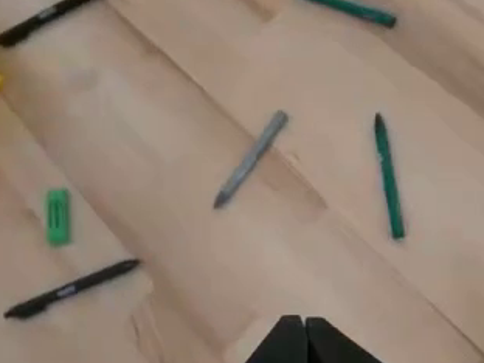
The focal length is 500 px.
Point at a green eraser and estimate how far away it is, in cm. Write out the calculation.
Position in the image: (58, 197)
Edges: (58, 190), (58, 244)
Size in pixels = 244 - 190 = 54 px
Real size ~ 4.9 cm
Depth = focal length * real size / size in pixels = 500 * 4.9 / 54 = 45.4 cm
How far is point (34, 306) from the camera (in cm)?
43.8
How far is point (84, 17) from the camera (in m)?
0.461
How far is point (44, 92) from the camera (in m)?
0.468
